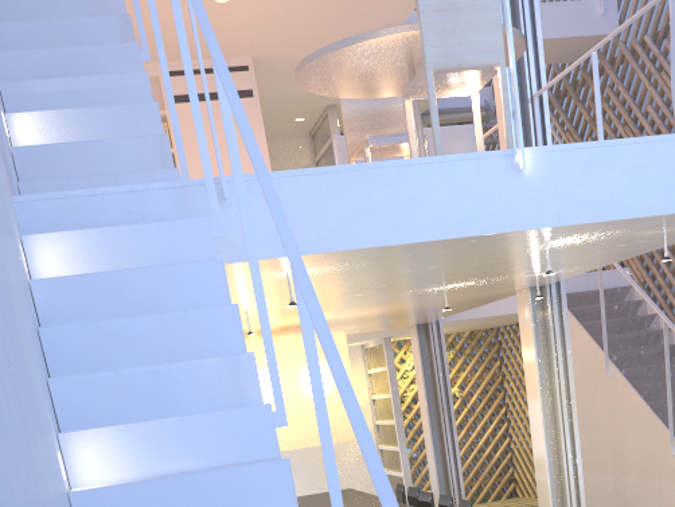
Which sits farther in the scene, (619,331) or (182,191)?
(619,331)

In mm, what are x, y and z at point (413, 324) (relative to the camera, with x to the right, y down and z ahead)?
(400, 343, 6526)

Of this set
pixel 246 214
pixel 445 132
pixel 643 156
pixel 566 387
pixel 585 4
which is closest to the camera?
pixel 246 214

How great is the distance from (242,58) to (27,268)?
4287 mm

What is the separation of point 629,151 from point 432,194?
1.58ft

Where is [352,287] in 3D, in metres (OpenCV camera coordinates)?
(0.04, 0.09, 3.65)

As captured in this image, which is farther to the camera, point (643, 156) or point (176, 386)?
point (643, 156)

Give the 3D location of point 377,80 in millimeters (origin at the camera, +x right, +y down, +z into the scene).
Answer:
(118, -425, 3551)

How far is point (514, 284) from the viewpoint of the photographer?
4.48 metres

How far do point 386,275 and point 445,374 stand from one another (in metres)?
3.20

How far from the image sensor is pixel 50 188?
9.79 feet

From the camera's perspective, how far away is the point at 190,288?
7.91 feet

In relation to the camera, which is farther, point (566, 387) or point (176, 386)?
point (566, 387)

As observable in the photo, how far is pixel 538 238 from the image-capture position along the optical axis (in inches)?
118

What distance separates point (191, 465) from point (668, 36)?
5.24m

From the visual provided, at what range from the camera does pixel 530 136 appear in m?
4.82

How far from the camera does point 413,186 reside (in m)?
2.75

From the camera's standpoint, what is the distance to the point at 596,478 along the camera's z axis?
250 inches

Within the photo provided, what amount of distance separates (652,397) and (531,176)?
352cm

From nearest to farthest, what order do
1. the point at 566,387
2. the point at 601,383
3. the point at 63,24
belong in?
the point at 63,24
the point at 566,387
the point at 601,383

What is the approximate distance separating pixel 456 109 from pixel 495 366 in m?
1.66

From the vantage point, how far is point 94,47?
11.5 ft

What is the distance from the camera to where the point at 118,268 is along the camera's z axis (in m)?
2.50
